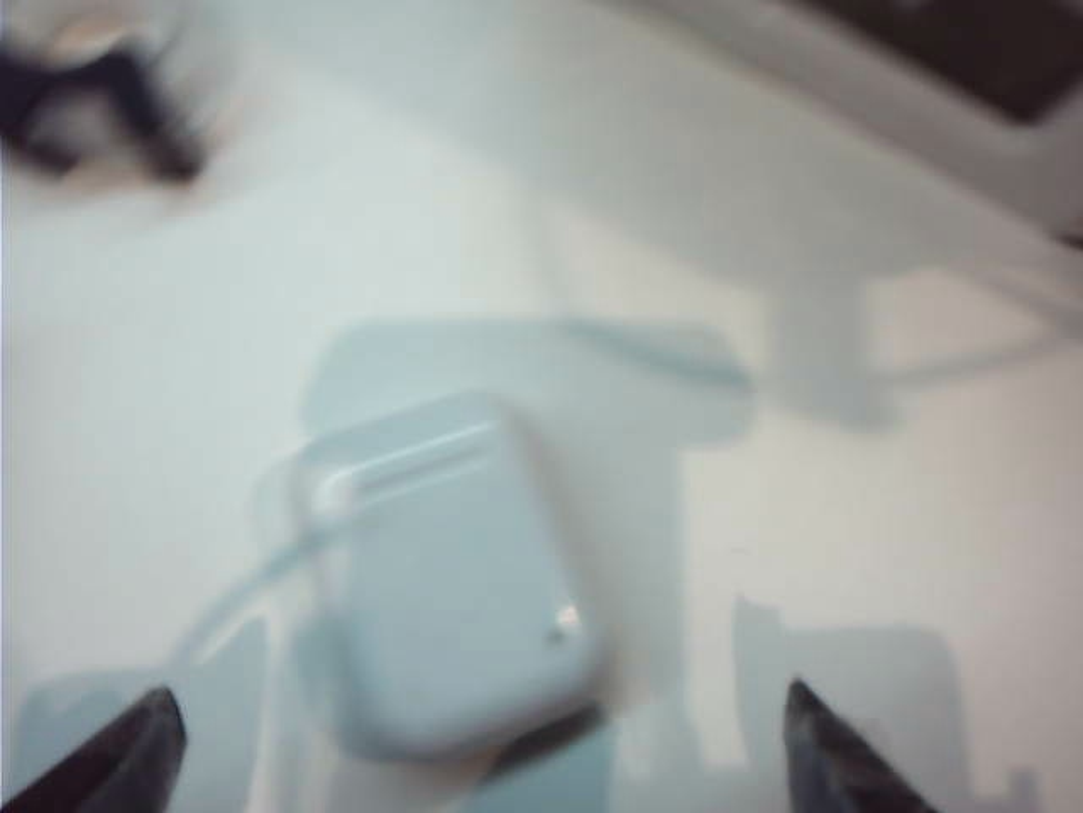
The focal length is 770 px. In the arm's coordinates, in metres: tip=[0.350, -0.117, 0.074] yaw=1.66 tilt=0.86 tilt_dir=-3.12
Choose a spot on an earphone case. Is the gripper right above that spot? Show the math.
Earphone case: pixel (447, 585)
Spot straight below the gripper: (480, 709)
Error right in the picture ≈ -0.007 m
Error up in the picture ≈ 0.020 m
Picture right, in the arm's axes = (cos(yaw), sin(yaw)) = (cos(1.66), sin(1.66)) = (-0.089, 0.996)
Picture up, in the arm's axes = (-sin(yaw), cos(yaw)) = (-0.996, -0.089)
Move = error right · picture right + error up · picture up = -0.007 · (-0.089, 0.996) + 0.020 · (-0.996, -0.089) = (-0.019, -0.009) m
Goal = tip + move = (0.350, -0.117) + (-0.019, -0.009) = (0.331, -0.126) m
Distance to move = √((-0.019)² + (-0.009)²) = 0.021 m
Lined up (within 0.02 m)? 0.021 ≥ 0.02, so no
